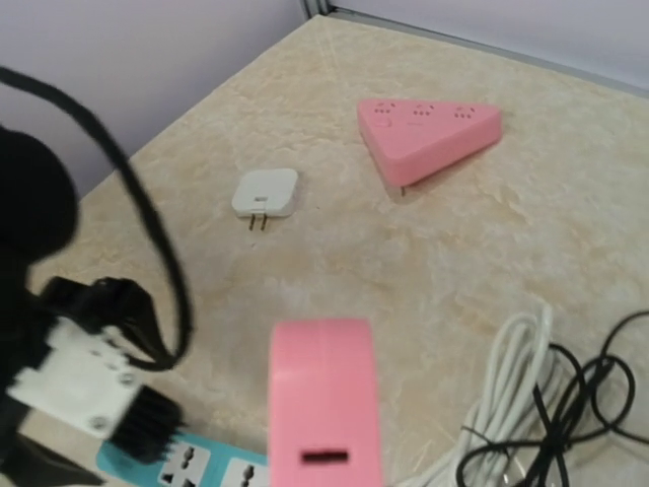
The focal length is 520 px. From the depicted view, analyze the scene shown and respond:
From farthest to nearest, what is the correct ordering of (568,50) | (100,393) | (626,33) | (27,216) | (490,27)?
(490,27), (568,50), (626,33), (100,393), (27,216)

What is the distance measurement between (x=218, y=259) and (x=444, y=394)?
25.3 cm

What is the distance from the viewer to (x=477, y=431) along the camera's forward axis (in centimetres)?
32.7

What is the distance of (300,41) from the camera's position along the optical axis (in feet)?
2.415

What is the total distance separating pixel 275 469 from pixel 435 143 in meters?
0.422

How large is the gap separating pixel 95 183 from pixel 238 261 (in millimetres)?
325

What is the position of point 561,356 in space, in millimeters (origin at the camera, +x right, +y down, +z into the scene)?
(175, 82, 350)

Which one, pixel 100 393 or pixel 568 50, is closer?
pixel 100 393

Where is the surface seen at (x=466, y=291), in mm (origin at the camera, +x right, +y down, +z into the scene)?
(118, 38, 405)

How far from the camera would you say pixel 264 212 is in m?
0.508

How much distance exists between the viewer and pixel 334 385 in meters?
0.077

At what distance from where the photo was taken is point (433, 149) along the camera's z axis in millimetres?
459

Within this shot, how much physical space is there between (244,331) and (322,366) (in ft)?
1.210

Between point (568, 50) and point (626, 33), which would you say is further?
point (568, 50)

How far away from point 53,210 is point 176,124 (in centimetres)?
49.7

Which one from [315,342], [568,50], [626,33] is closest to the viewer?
[315,342]

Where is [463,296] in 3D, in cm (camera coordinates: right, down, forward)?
(11.5, 4.2, 40.3)

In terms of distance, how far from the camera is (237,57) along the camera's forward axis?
2.534ft

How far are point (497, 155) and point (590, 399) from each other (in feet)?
0.834

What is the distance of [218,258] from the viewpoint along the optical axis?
1.639 feet

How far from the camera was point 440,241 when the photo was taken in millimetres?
443

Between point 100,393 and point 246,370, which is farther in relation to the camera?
point 246,370

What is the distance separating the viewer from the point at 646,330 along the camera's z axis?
34.2 cm
